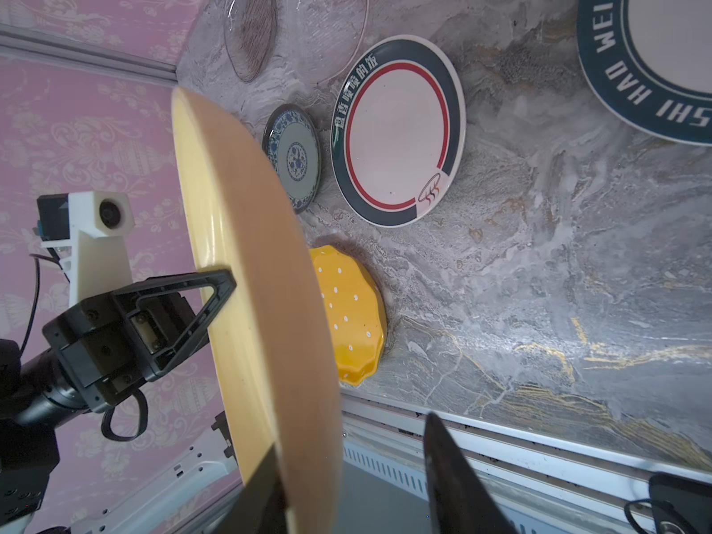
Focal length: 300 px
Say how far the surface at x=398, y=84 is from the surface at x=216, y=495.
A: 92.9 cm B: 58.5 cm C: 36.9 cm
A: 92.9 cm
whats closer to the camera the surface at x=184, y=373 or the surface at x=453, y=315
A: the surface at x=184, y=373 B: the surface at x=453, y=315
B: the surface at x=453, y=315
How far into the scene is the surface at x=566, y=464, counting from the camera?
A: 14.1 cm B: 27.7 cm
B: 27.7 cm
